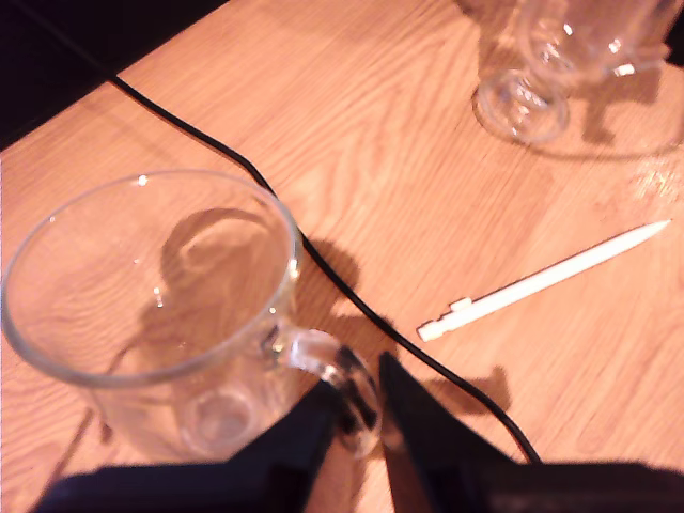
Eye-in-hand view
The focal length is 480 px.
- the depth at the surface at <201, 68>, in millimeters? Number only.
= 296
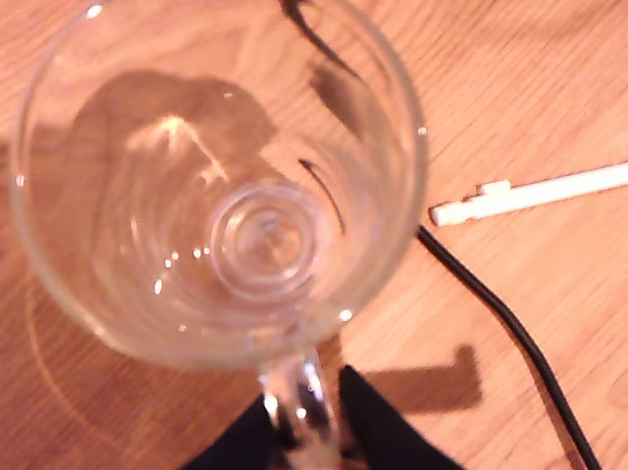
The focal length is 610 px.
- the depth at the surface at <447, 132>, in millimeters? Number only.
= 230
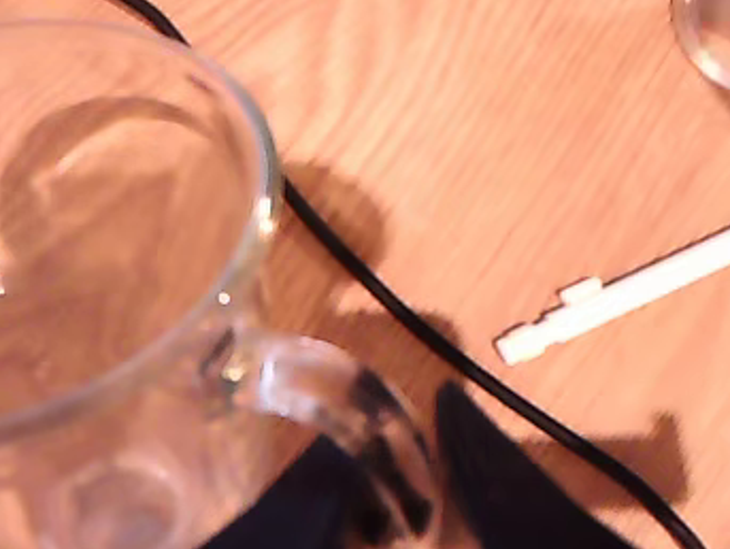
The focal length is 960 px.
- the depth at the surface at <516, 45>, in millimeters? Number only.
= 268
